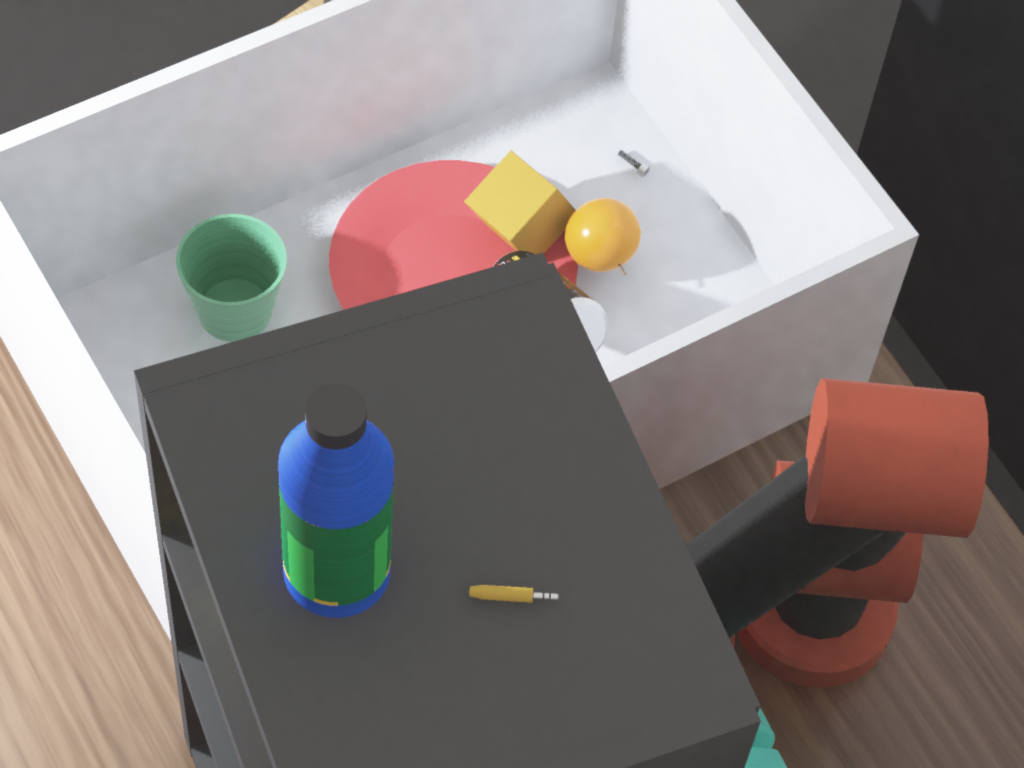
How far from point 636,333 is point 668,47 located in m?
0.242

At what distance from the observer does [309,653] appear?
1336 millimetres

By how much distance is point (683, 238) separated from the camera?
6.966 ft

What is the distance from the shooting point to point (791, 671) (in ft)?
6.227

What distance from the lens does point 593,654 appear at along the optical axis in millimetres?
1345

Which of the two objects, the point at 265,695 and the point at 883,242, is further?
the point at 883,242

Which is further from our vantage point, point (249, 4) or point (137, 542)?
point (249, 4)

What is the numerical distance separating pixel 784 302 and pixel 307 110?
444 millimetres

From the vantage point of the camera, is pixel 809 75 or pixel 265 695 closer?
pixel 265 695

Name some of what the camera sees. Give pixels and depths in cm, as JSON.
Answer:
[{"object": "plug", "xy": [508, 593], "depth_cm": 135.3}, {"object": "cup", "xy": [232, 274], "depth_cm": 206.7}]

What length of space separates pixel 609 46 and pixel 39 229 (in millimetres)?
540

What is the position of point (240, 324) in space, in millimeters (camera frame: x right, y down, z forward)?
(-218, -48, 2012)

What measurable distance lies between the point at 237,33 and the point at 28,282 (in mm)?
1233

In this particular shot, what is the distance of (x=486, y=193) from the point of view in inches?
81.00

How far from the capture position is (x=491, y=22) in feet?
6.799

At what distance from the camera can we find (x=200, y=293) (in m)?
2.053

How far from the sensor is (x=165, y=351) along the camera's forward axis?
203.6 cm

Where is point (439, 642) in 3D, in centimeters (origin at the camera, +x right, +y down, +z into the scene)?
(-3.9, 13.9, 134.4)
